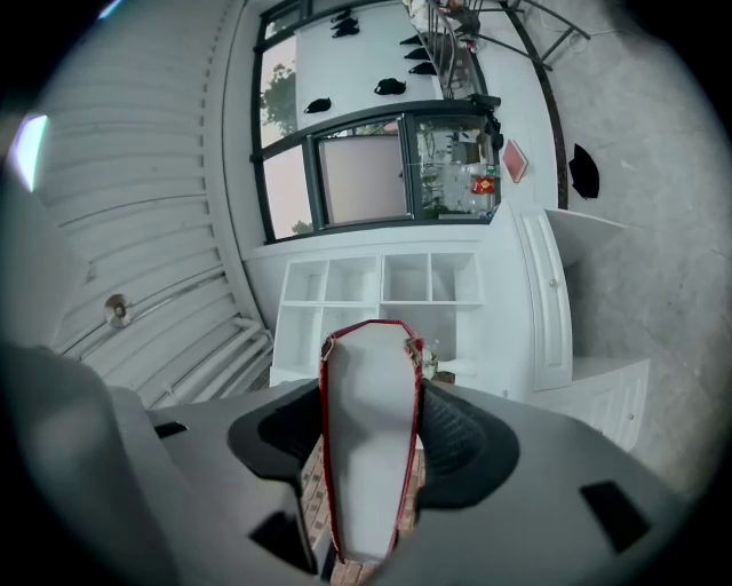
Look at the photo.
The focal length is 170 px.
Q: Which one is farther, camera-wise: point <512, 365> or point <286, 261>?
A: Comparing point <286, 261> and point <512, 365>, the more distant object is point <286, 261>.
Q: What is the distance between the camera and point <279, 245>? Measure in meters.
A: Measured from the camera, point <279, 245> is 1.44 m away.
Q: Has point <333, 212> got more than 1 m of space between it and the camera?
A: Yes.
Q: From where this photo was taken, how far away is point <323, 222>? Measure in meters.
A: Point <323, 222> lies at roughly 1.58 m from the camera.
